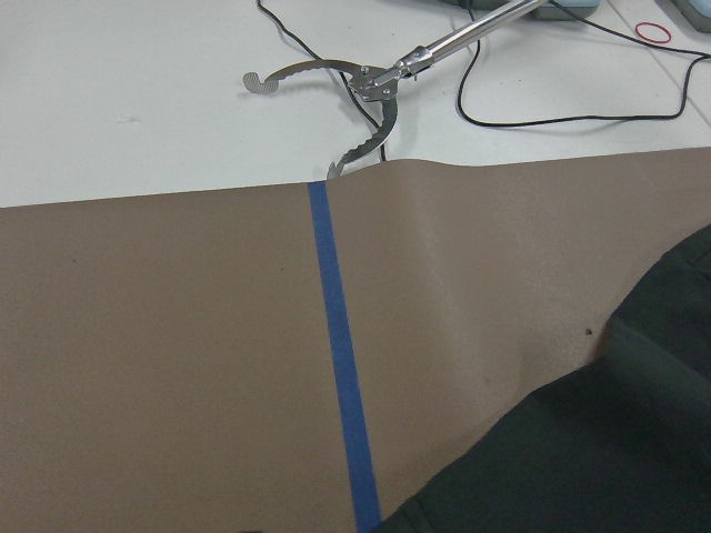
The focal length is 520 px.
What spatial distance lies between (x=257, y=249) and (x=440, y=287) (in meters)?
0.098

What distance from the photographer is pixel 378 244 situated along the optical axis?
0.278m

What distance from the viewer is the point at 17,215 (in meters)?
0.283

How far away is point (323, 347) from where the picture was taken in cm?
24.4

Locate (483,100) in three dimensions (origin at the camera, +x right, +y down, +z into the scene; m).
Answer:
(0.128, -0.170, 0.519)

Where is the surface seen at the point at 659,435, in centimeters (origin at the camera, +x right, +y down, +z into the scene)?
(12.7, 7.0, 21.5)

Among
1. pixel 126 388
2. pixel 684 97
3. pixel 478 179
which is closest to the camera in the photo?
pixel 126 388

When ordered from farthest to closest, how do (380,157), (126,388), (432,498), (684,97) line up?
(684,97), (380,157), (126,388), (432,498)

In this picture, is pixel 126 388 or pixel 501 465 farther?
pixel 126 388

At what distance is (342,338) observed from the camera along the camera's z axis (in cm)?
24.6

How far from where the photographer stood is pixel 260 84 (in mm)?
502

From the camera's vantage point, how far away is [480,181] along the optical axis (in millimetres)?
308

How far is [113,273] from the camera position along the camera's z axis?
26.3 cm

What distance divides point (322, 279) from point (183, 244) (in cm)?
7.7

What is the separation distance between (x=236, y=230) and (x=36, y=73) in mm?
382

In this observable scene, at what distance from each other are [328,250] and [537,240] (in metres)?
0.115

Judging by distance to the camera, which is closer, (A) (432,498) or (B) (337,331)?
(A) (432,498)

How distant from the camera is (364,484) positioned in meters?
0.209

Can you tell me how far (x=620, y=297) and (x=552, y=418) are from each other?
8.5 centimetres

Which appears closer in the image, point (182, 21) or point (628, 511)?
point (628, 511)

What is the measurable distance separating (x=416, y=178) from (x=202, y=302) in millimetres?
138

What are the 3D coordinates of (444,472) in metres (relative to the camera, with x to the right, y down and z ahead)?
(0.035, 0.081, 0.205)

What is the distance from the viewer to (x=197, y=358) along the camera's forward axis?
0.238m
